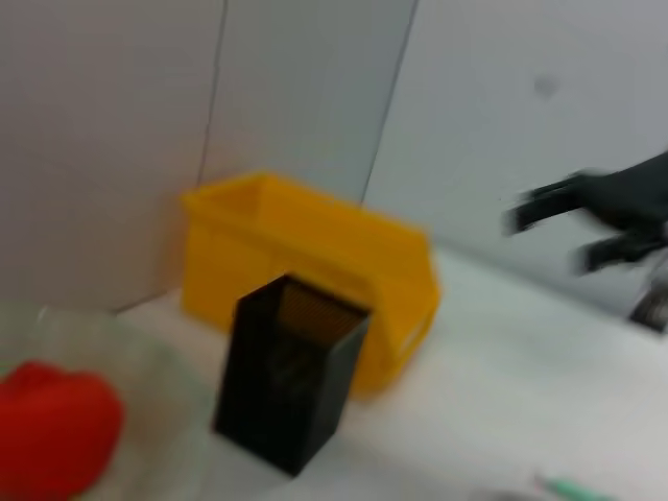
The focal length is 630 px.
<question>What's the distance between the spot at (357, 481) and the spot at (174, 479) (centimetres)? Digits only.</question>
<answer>14.0</answer>
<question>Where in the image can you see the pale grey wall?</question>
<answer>(293, 94)</answer>
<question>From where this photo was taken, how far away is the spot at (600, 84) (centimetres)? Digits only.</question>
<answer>81.5</answer>
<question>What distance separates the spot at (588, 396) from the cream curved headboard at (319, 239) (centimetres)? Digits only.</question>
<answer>cream curved headboard not visible</answer>
